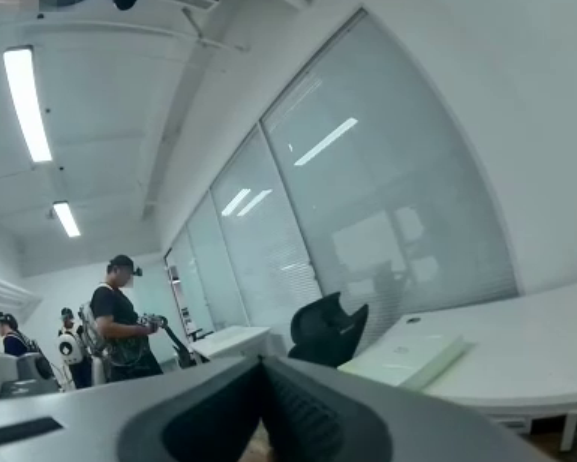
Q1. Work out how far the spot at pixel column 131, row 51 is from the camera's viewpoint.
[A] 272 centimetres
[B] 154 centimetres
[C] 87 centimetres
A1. B

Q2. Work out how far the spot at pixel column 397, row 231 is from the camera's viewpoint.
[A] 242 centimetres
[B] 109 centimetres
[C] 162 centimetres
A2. B

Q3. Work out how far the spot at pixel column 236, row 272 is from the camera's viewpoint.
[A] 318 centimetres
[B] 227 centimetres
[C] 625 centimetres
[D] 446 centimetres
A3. B

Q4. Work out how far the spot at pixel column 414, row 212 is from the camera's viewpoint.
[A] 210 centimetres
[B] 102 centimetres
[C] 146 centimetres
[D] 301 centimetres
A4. B

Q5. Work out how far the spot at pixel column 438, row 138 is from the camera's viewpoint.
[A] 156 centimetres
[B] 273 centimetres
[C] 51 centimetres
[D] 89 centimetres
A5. D

